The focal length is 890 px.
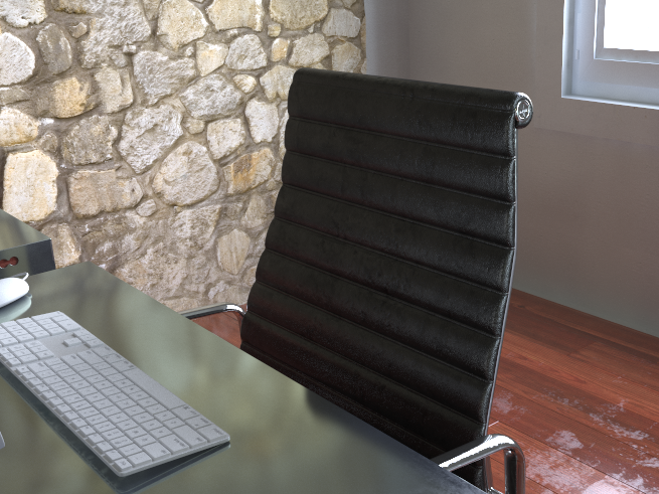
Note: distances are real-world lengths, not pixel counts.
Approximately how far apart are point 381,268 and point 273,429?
13.3 inches

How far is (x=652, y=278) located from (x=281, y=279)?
1.81 m

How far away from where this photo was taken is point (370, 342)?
1171mm

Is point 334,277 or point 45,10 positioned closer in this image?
point 334,277

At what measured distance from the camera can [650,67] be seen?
268 centimetres

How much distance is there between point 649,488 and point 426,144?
1.27 meters

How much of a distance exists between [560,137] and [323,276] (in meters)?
1.88

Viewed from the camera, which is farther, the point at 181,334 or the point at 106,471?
the point at 181,334

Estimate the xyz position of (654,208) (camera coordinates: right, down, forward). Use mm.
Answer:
(991, -117, 2707)

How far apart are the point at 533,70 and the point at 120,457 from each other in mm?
2420

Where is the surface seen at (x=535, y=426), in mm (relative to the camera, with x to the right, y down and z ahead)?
(528, 458, 2276)

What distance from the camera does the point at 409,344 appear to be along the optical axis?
1.12 meters

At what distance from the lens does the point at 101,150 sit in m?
2.71

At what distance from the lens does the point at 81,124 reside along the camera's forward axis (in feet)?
8.70

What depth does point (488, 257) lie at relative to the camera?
1039 millimetres

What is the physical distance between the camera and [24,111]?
2.54 meters

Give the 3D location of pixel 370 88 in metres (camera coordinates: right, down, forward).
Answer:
(0.05, -0.21, 1.17)

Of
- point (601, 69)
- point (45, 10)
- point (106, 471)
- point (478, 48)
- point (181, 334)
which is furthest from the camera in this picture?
point (478, 48)

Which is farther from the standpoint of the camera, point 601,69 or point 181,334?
point 601,69

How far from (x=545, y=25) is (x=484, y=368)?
2.09 m

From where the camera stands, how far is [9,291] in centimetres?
125

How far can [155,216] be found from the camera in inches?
113

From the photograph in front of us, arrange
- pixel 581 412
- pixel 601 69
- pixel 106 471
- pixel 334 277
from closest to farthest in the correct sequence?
pixel 106 471 < pixel 334 277 < pixel 581 412 < pixel 601 69
